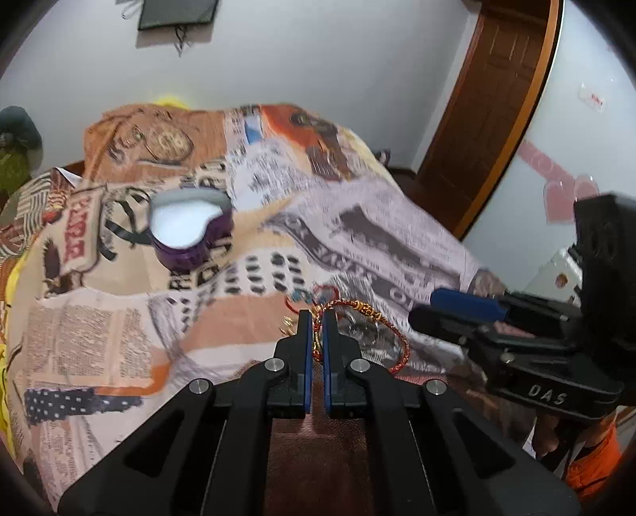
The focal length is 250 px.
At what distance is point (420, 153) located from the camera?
201.2 cm

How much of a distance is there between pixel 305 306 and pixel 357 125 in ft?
5.771

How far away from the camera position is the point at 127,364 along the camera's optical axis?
127 millimetres

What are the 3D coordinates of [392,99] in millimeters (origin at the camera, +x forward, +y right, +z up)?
(1514, 562, 1190)

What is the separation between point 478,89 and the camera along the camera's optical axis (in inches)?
50.40

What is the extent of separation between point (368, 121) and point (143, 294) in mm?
1845

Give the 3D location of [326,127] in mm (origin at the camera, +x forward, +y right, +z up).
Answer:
(669, 26, 389)

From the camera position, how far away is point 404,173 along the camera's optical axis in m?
2.168

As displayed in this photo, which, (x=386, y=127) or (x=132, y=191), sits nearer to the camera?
(x=132, y=191)

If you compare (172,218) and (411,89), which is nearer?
(172,218)

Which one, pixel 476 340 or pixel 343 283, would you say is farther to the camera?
pixel 343 283

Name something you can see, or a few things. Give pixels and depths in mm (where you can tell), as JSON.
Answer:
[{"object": "red-gold braided bracelet", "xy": [379, 317]}, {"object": "bed", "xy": [398, 238], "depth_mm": 312}]

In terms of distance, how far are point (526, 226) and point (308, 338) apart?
48.58 inches

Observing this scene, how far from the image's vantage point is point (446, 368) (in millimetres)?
127

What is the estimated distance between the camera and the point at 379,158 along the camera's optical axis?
1534mm

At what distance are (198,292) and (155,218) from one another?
0.097 meters

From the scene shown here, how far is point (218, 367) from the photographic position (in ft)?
0.406

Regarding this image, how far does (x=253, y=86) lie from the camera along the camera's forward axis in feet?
3.644
